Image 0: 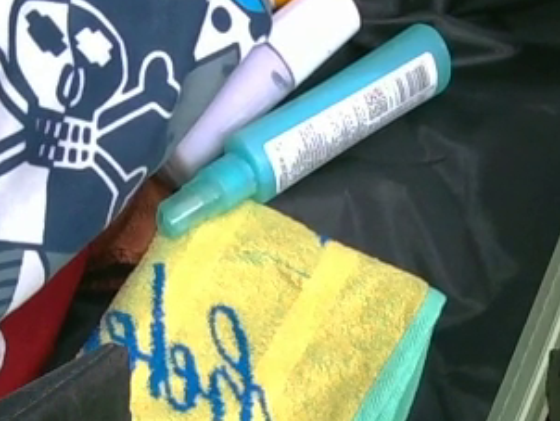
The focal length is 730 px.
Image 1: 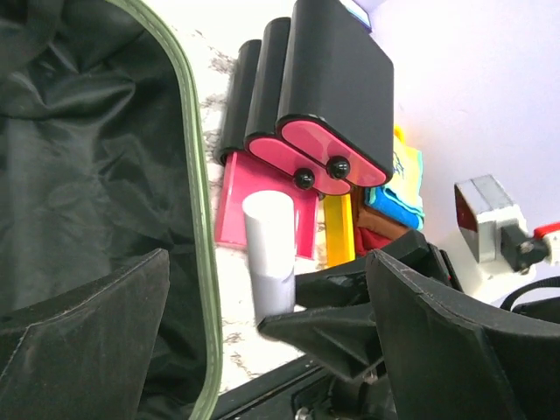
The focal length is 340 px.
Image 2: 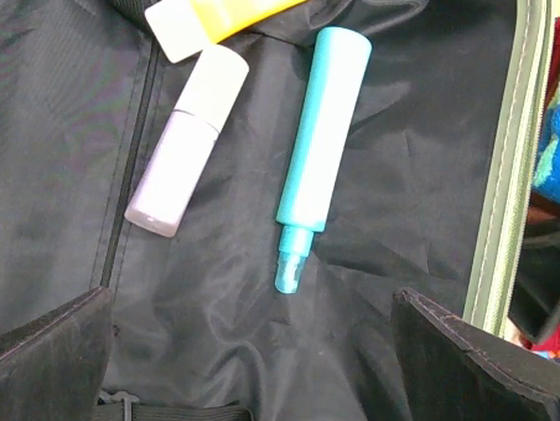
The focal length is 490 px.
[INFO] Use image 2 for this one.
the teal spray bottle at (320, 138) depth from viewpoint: 31.9 cm.
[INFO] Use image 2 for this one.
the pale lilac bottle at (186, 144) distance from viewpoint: 28.6 cm.
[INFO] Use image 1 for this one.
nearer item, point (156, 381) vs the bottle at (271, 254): The bottle at (271, 254).
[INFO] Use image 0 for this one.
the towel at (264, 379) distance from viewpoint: 29.6 cm.
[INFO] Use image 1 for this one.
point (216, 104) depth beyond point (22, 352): 43.9 cm.
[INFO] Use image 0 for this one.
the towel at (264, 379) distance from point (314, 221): 7.9 cm.
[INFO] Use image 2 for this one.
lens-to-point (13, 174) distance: 26.2 cm.
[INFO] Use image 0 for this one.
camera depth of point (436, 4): 40.6 cm.
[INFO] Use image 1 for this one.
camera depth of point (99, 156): 35.7 cm.
